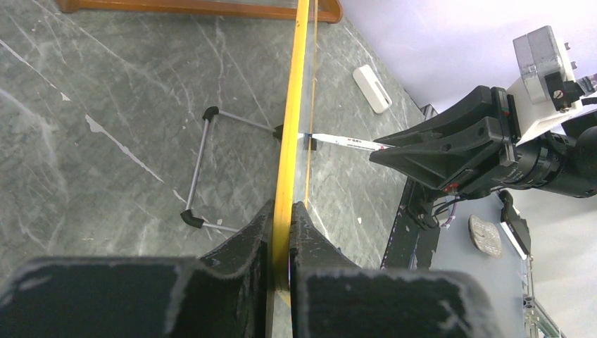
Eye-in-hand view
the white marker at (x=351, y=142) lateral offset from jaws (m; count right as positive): +0.062
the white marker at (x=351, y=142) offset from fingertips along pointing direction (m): 0.148
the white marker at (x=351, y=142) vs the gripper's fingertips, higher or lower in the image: higher
